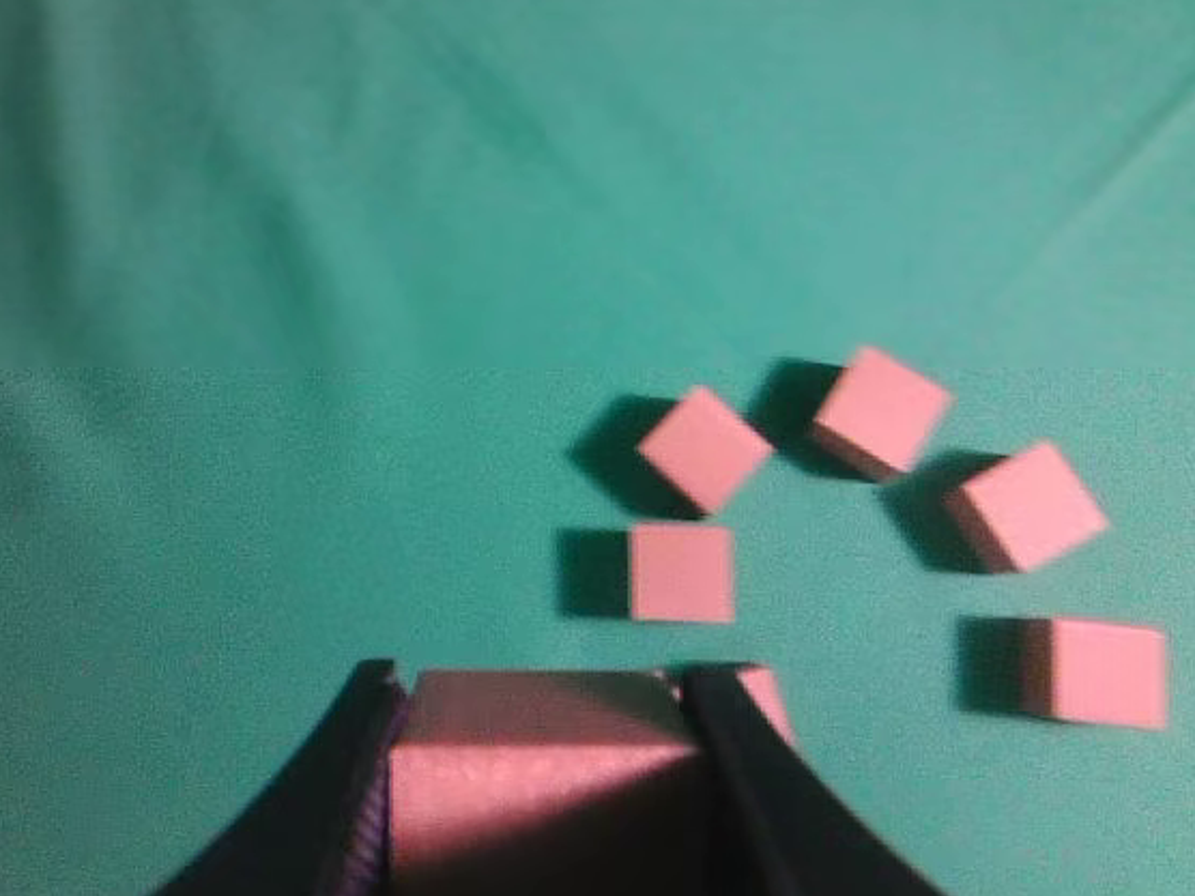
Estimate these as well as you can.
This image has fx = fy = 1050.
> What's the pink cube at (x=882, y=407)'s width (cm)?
around 3.2 cm
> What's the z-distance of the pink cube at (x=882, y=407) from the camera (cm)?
around 33.9 cm
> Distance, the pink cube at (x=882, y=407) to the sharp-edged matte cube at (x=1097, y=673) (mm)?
around 102 mm
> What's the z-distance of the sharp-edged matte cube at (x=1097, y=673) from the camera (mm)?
around 322 mm
